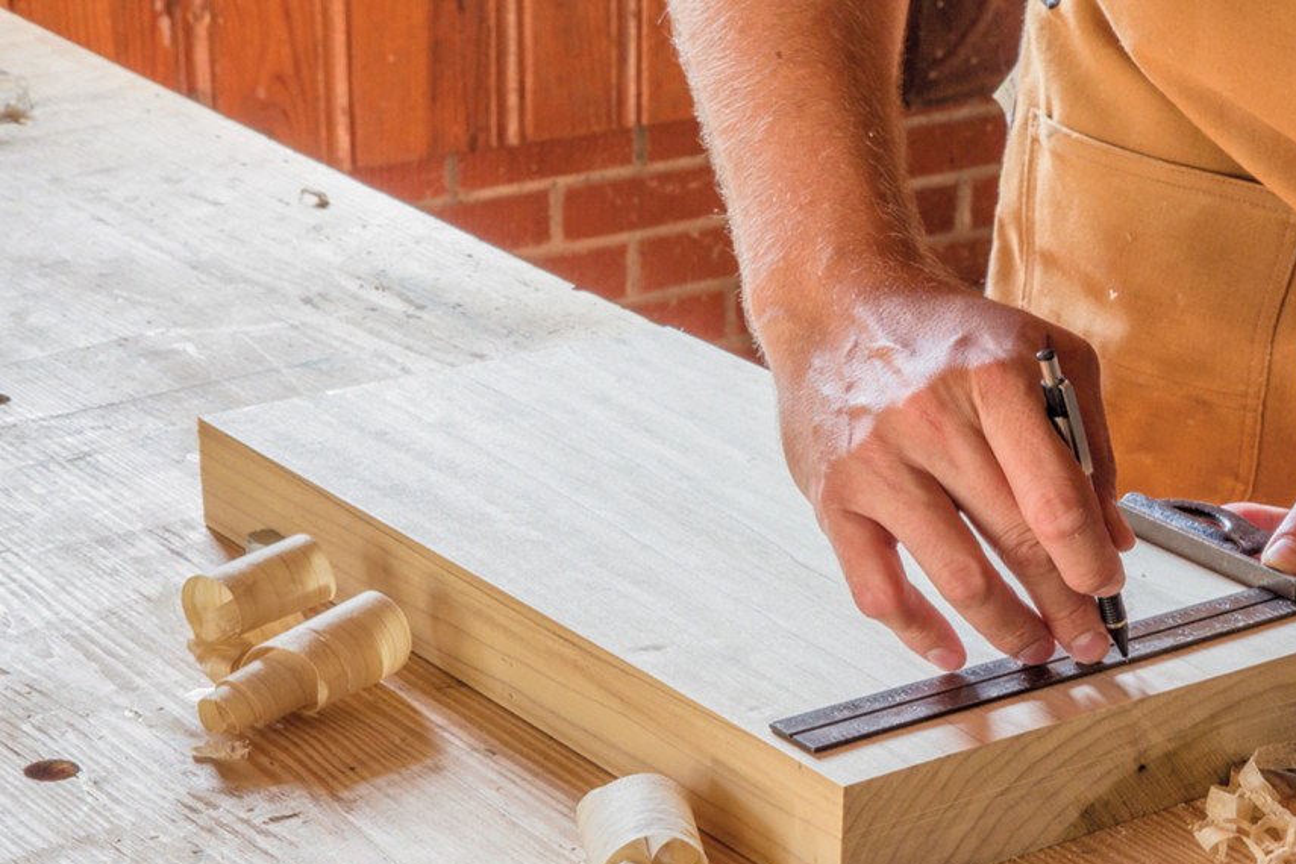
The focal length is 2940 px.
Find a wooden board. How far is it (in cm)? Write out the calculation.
Pixel: (728, 610)
Endpoints: (209, 419), (1201, 792)
Size in pixels = √((1201 − 209)² + (792 − 419)²) = 1060 px
Actual size ≈ 45.2 cm
Distance from the camera = focal length × actual size ÷ size in pixels = 2940 × 45.2 ÷ 1060 = 125.4 cm
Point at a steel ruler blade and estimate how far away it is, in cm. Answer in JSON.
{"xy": [1022, 676], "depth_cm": 120.9}
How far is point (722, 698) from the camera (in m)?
1.173
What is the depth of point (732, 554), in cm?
129.7
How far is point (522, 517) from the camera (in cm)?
131.7
